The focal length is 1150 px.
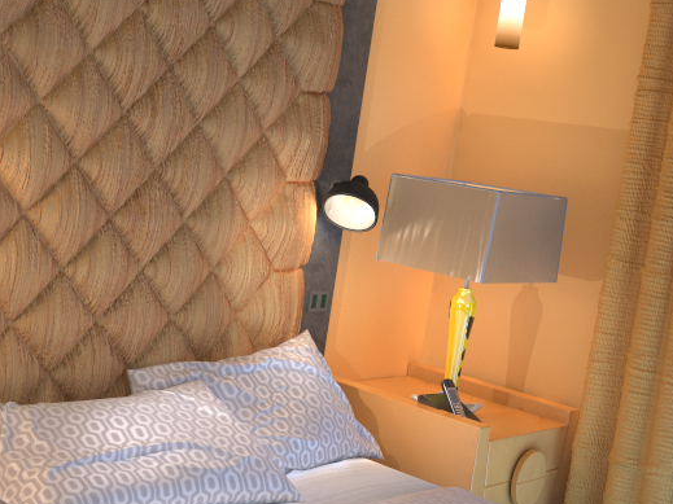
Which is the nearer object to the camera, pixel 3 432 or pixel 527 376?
pixel 3 432

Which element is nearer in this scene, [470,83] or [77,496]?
[77,496]

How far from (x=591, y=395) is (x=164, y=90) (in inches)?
71.8

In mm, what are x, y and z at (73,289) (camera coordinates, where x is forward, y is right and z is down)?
(3081, -715, 103)

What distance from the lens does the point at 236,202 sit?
11.5 ft

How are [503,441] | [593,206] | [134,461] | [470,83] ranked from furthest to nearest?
[470,83] > [593,206] > [503,441] > [134,461]

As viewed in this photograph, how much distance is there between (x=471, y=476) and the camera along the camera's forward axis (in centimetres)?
370

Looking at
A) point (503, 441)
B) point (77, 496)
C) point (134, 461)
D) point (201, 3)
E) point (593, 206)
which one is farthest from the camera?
point (593, 206)

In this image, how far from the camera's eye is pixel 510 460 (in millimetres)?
3877

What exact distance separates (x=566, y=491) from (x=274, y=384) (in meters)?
1.18

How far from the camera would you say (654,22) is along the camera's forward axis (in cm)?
387

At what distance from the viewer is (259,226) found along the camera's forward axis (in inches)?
143

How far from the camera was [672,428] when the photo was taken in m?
3.81

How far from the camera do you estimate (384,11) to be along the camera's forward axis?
13.3 ft

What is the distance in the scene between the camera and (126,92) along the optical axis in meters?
3.09

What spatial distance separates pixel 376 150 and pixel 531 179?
616 mm

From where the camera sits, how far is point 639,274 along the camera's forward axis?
3.96m

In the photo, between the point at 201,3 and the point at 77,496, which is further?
the point at 201,3

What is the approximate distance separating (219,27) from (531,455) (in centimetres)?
175

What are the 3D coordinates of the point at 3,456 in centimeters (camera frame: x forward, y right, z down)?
(270, -79, 49)

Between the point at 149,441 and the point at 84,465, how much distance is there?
0.24 metres

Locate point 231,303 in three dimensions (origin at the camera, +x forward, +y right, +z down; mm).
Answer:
(3618, -332, 163)

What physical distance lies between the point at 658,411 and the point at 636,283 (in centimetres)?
43
